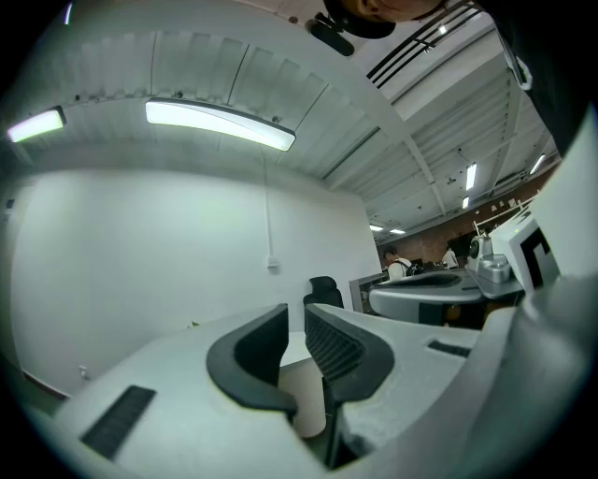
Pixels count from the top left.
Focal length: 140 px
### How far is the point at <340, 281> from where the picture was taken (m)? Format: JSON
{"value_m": 1.618}

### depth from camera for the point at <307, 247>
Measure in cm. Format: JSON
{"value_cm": 151.1}

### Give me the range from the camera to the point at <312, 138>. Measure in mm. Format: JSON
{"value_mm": 1414}

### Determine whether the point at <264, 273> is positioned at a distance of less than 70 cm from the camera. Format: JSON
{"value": false}

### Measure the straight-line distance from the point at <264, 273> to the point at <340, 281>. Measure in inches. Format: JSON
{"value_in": 36.7}

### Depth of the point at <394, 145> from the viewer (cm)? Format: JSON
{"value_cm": 155.8}

